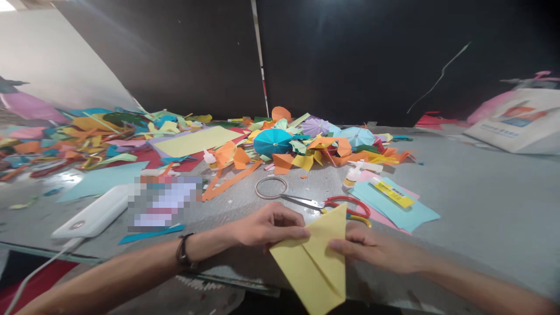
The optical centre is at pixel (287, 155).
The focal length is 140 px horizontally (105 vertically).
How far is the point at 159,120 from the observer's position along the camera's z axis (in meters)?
0.73

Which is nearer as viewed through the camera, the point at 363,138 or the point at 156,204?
the point at 156,204

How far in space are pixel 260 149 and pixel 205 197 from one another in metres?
0.23

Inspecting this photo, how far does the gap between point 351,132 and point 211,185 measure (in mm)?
547

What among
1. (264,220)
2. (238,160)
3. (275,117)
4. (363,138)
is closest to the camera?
(264,220)

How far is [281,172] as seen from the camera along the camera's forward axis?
44.1 centimetres

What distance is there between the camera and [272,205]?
0.780 ft

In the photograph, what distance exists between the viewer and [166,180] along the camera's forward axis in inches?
17.98

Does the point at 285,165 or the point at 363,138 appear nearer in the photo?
the point at 285,165

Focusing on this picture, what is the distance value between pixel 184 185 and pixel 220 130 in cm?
44.7

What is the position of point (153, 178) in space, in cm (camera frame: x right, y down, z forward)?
(-40.0, 9.0, 42.4)

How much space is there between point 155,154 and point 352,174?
0.70 m

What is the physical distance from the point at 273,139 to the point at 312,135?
0.602ft

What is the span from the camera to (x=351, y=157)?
477 millimetres

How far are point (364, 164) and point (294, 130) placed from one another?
312 mm

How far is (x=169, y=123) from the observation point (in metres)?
0.69

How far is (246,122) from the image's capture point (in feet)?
2.60

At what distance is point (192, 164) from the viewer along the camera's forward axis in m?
0.48

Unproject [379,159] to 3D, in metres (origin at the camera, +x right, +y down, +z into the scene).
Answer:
(0.305, 0.017, 0.465)

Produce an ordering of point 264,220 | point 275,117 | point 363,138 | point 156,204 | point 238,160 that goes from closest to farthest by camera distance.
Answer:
point 264,220, point 156,204, point 238,160, point 363,138, point 275,117

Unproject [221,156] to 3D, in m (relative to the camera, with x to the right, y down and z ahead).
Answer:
(-0.191, 0.002, 0.414)

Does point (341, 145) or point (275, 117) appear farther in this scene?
point (275, 117)

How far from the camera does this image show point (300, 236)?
0.671 ft
